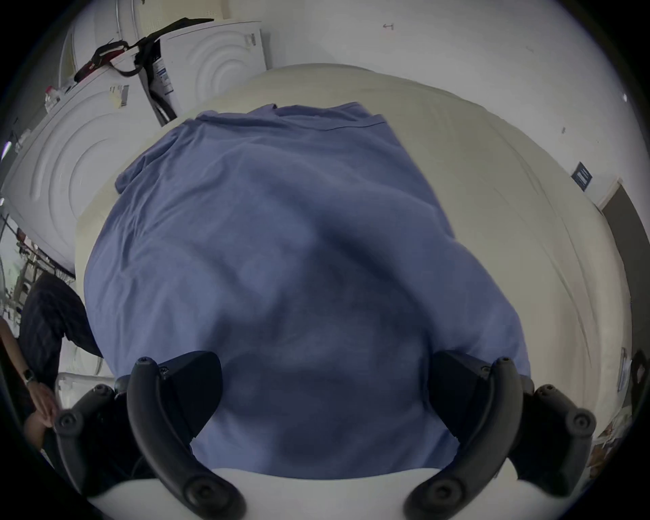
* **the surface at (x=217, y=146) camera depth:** 23.7 centimeters.
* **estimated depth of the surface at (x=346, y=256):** 17.5 centimeters.
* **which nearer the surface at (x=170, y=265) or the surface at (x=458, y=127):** The surface at (x=170, y=265).
